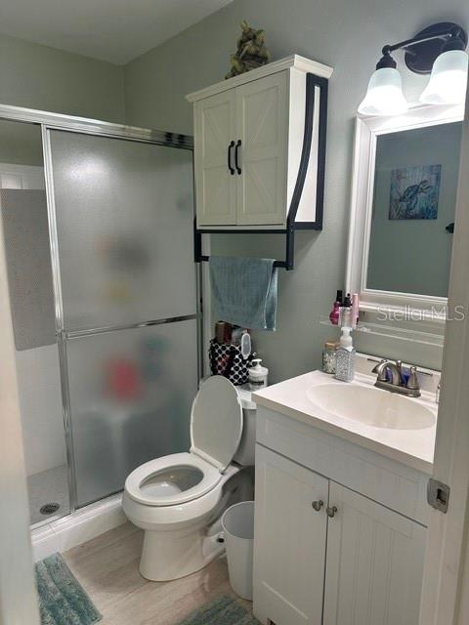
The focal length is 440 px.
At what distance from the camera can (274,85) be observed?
167 centimetres

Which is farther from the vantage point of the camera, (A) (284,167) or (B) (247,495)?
(B) (247,495)

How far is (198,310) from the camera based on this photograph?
2514 millimetres

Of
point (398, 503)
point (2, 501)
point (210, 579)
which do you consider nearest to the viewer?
point (2, 501)

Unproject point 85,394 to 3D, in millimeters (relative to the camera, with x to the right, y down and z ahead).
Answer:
(-730, 400, 2133)

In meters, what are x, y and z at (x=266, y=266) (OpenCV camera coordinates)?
(0.14, -0.21, 1.92)

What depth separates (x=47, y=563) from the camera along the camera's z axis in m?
2.01

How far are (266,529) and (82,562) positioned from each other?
3.29 ft

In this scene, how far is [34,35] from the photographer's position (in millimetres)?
2346

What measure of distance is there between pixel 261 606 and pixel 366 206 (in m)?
1.60

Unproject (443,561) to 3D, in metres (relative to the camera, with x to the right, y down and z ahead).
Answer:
(0.40, 0.47, 0.82)

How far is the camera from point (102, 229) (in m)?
2.06

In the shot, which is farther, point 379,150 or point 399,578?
point 379,150

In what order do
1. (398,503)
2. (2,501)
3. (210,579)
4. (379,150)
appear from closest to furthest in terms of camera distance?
(2,501)
(398,503)
(379,150)
(210,579)

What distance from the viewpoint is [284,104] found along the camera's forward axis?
5.39 feet

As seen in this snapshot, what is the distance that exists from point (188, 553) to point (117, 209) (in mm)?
1616

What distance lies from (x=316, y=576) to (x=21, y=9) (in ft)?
8.99

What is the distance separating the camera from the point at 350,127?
1.69m

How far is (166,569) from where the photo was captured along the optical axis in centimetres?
190

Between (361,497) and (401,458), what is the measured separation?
21 cm

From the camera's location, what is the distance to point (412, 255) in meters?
1.59

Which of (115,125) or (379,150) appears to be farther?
(115,125)

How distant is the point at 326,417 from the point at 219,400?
826 mm
